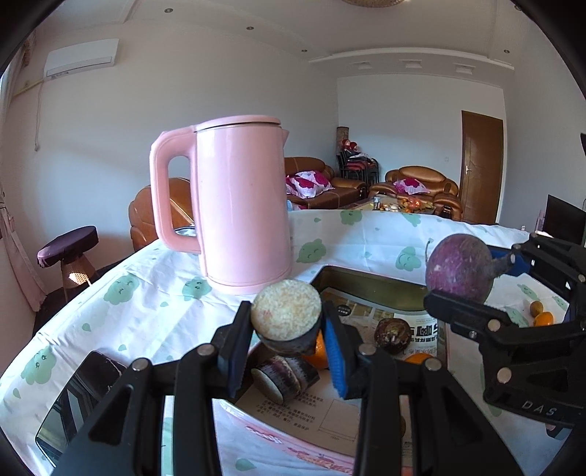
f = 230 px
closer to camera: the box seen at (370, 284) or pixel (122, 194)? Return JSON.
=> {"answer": "box seen at (370, 284)"}
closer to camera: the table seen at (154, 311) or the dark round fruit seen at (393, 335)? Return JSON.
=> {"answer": "dark round fruit"}
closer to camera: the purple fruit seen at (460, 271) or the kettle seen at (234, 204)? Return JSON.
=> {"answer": "purple fruit"}
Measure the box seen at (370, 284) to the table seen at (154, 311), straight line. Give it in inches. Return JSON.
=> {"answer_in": 10.9}
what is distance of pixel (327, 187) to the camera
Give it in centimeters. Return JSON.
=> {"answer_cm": 301.9}
